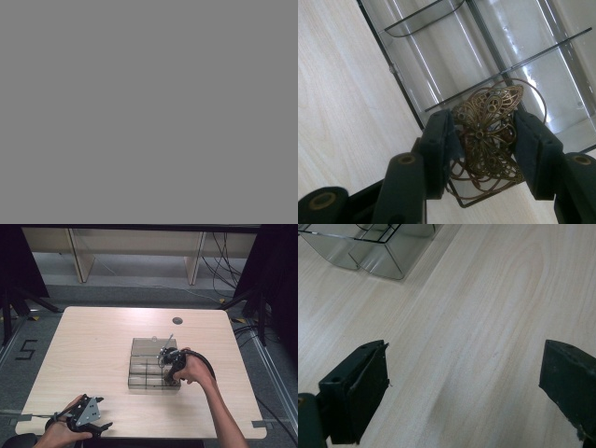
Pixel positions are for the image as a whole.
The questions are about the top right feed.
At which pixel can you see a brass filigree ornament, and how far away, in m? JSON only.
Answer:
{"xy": [489, 126], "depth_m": 0.112}

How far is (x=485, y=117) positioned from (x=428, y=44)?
0.261ft

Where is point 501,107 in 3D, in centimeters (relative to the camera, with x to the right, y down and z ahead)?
(3.1, -0.2, 11.1)

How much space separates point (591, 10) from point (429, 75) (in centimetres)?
13.1

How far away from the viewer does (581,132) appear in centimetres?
15.2

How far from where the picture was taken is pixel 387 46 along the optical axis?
163mm

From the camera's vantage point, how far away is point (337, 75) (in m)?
0.169

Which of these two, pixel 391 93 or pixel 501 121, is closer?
pixel 501 121

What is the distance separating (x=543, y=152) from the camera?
0.069 m

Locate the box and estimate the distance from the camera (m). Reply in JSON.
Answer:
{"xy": [419, 60], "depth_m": 0.161}

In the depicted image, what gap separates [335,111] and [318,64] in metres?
0.039

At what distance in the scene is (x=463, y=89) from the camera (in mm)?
159

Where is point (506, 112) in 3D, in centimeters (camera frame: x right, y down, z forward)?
(3.2, 0.0, 10.8)

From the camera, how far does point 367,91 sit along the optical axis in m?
0.168

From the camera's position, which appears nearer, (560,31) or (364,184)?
(560,31)

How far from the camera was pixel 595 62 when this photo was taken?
14.5 cm

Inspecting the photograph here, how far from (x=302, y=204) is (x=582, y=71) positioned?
178mm

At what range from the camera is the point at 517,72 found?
15.3 cm
